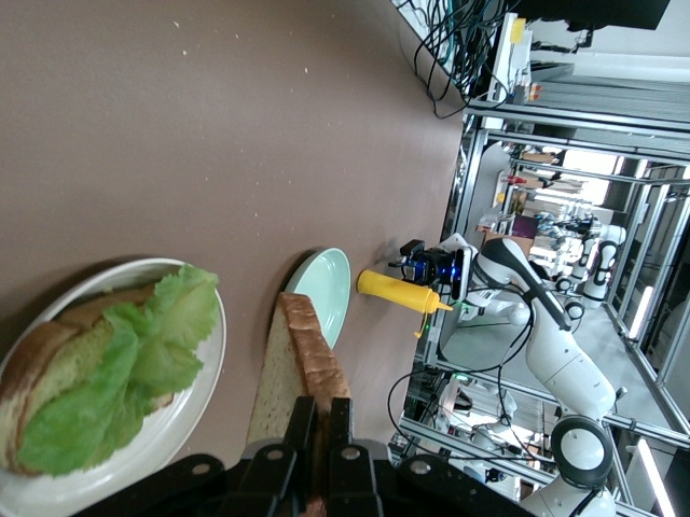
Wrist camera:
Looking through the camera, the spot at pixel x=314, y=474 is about 13 cm away.
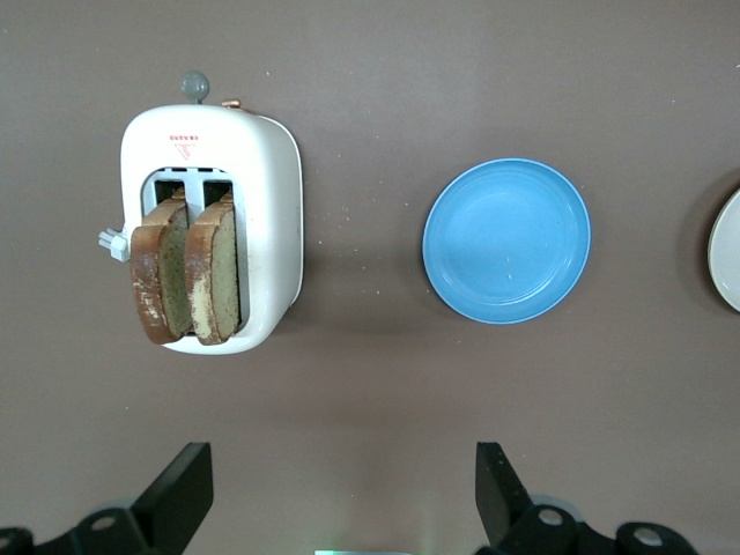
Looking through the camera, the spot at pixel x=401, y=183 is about 53 cm away.
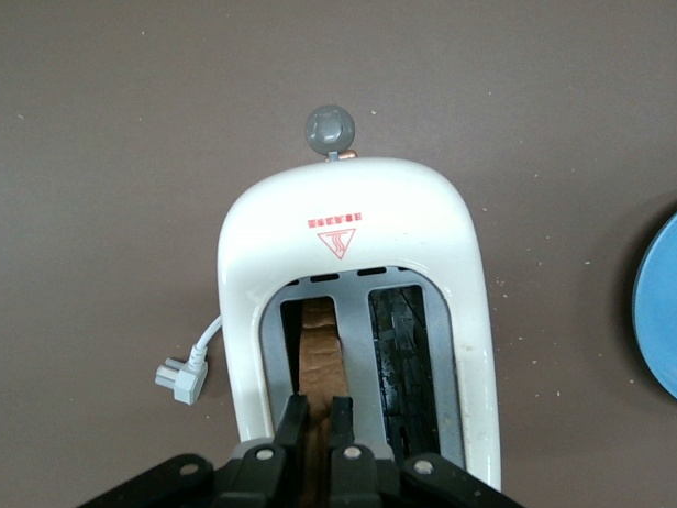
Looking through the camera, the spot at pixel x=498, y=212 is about 35 cm away.
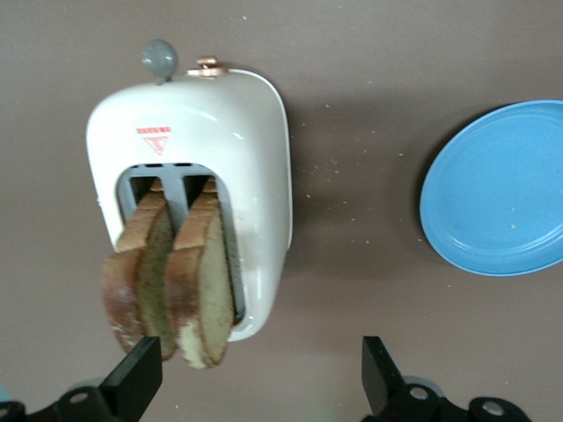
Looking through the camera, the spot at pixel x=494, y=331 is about 46 cm away.
